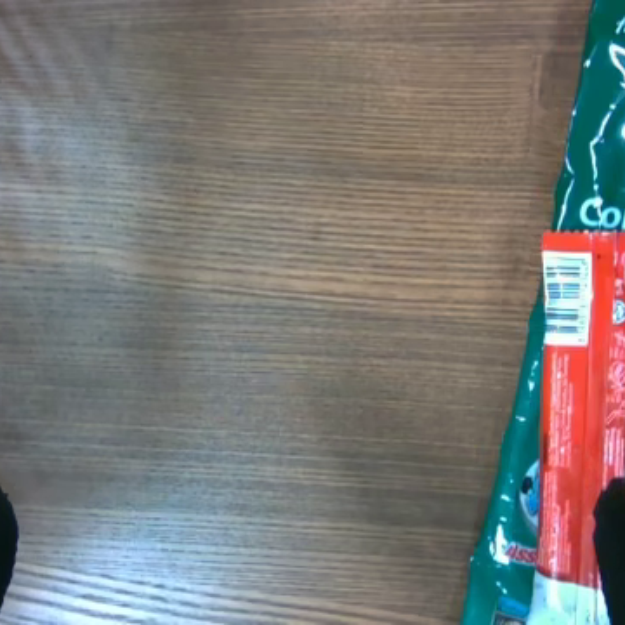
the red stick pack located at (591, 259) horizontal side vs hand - Right
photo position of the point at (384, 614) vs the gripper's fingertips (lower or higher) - Lower
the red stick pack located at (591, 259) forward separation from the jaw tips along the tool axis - 109 mm
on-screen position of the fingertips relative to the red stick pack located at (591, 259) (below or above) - Below
